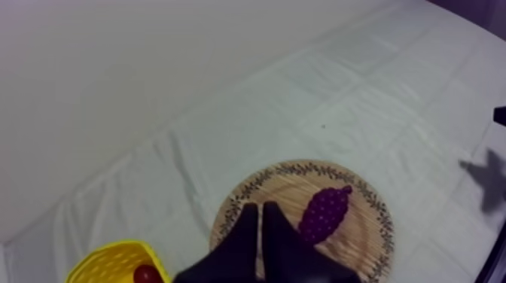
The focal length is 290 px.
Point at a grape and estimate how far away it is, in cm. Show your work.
Position in the image: (326, 215)
Edge pixels: (307, 204), (342, 221)
Apparent span = sqrt((342 - 307)^2 + (221 - 204)^2) = 39 px
True span ≈ 7.2 cm
Depth = focal length * true span / apparent span = 290 * 7.2 / 39 = 53.5 cm
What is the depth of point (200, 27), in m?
0.639
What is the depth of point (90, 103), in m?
0.563
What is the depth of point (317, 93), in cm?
72.4
